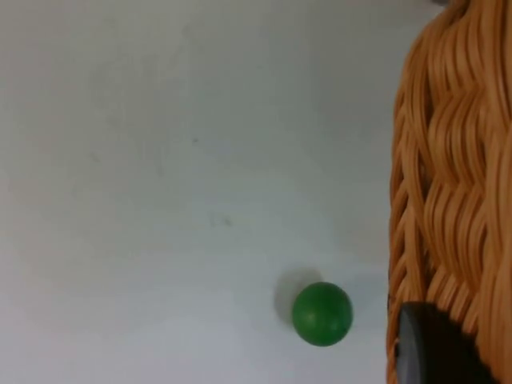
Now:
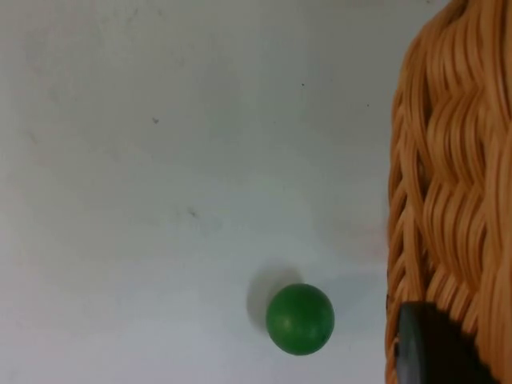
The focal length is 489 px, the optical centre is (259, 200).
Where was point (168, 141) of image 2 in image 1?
[198, 160]
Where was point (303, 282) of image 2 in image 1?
[323, 280]
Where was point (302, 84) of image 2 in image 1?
[314, 103]
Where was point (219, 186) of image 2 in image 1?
[244, 198]
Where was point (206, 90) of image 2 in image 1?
[229, 113]
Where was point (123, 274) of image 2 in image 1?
[164, 278]
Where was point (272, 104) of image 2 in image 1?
[287, 122]
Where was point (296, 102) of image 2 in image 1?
[309, 120]
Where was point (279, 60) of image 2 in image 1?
[292, 83]
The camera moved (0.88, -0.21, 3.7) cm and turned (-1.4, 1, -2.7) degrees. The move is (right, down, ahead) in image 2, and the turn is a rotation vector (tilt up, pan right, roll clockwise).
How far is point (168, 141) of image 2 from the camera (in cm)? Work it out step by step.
In image 1: (198, 160)
Lens distortion: small
With the camera's turn undone = (198, 160) rotated by (1.4, -1, 2.7) degrees = (191, 145)
Parallax in x = 191 - 168 = 23 px
Pixels from centre = 191 - 259 = -68 px
Depth = (focal length * move right - pixels from centre * move ahead) / parallax = (489 * 0.88 - (-68) * 3.7) / 23 = (430.32 - (-251.6)) / 23 = 681.92 / 23 = 29.6 cm
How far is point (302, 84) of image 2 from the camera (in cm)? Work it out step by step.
In image 1: (314, 103)
Lens distortion: small
With the camera's turn undone = (314, 103) rotated by (1.4, -1, 2.7) degrees = (310, 93)
Parallax in y = 93 - 84 = 9 px, too small to triangulate
Depth ~ 33.0 cm
